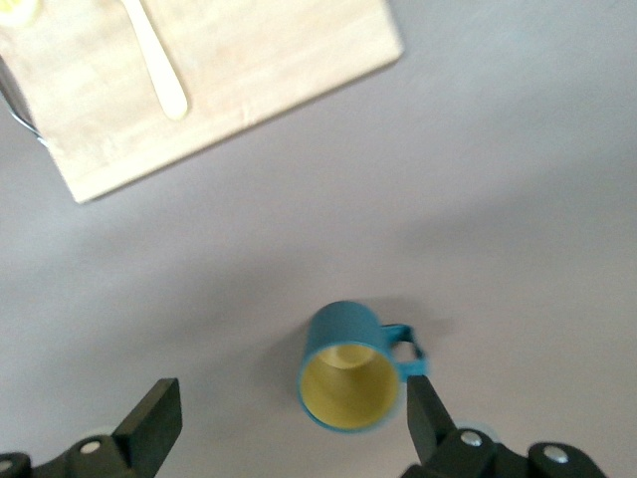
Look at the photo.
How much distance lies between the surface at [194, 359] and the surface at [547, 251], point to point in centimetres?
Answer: approx. 36.6 cm
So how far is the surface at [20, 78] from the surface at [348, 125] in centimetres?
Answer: approx. 28.7 cm
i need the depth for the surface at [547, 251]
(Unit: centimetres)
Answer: approx. 36.5 cm
